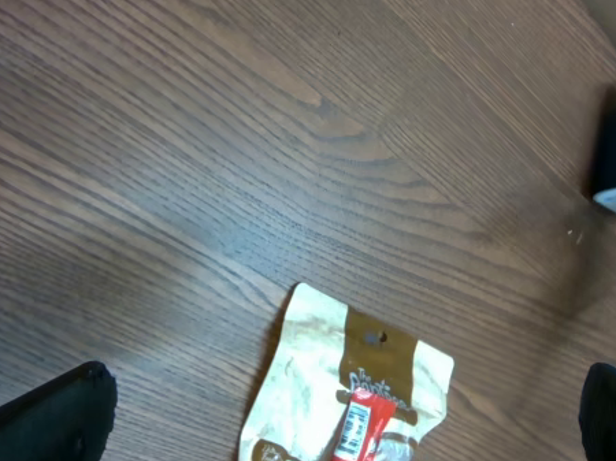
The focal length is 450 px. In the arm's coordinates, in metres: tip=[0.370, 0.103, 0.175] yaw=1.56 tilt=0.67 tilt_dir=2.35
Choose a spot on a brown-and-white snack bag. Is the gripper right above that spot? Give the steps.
Brown-and-white snack bag: pixel (342, 353)
Spot straight below the gripper: (187, 287)
Offset right in the picture ~ 0.095 m
Offset up in the picture ~ -0.047 m
Picture right, in the arm's axes = (cos(yaw), sin(yaw)) = (cos(1.56), sin(1.56)) = (0.011, 1.000)
Picture up, in the arm's axes = (-sin(yaw), cos(yaw)) = (-1.000, 0.011)
Move = offset right * picture right + offset up * picture up = 0.095 * (0.011, 1.000) + (-0.047) * (-1.000, 0.011) = (0.048, 0.094) m
Goal = tip + move = (0.370, 0.103) + (0.048, 0.094) = (0.418, 0.197) m
Length of the move = sqrt(0.048**2 + 0.094**2) = 0.106 m
Lined up (within 0.02 m)? 0.106 >= 0.02, so no
